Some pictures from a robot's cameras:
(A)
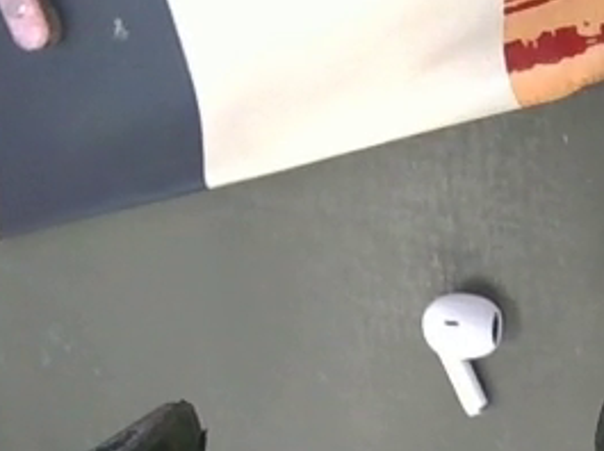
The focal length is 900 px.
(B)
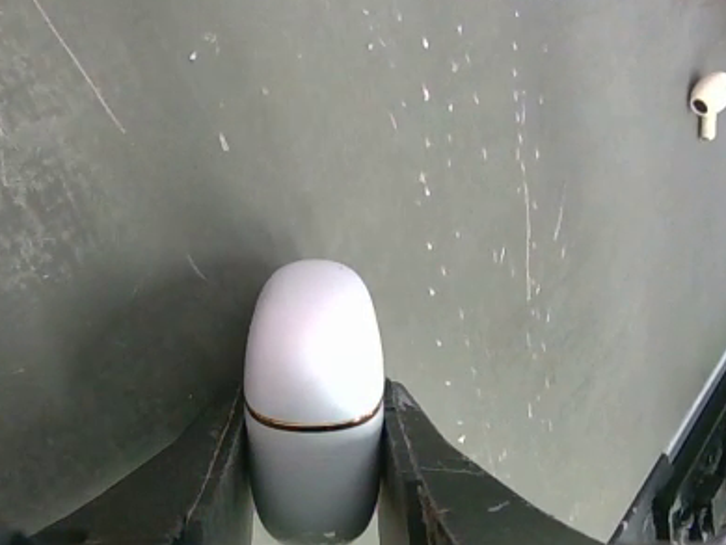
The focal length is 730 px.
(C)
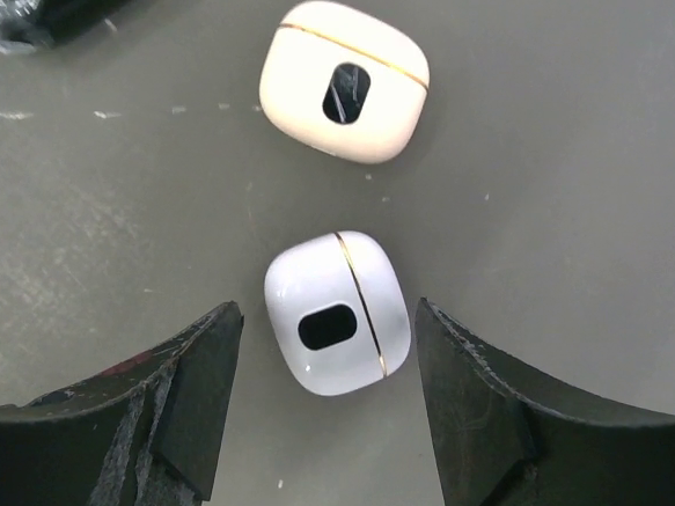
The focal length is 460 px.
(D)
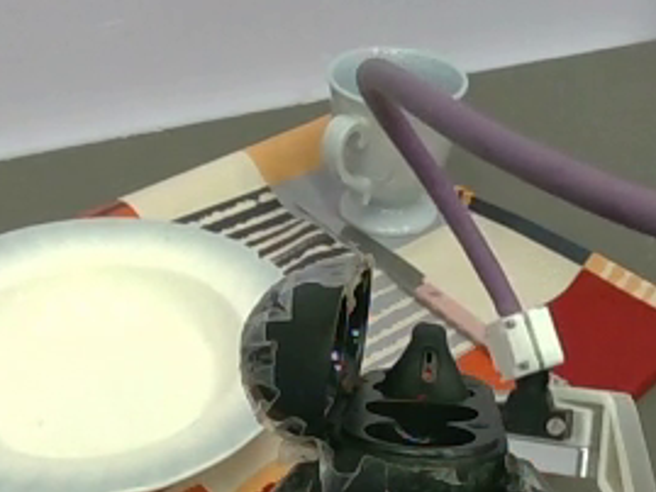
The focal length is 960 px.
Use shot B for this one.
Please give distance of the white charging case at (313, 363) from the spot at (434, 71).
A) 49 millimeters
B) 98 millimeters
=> B
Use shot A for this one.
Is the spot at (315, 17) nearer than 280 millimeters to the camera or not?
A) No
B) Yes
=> B
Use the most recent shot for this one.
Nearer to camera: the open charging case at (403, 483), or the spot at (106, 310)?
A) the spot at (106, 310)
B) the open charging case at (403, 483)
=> B
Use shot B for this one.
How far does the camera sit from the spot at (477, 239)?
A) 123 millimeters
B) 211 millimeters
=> B
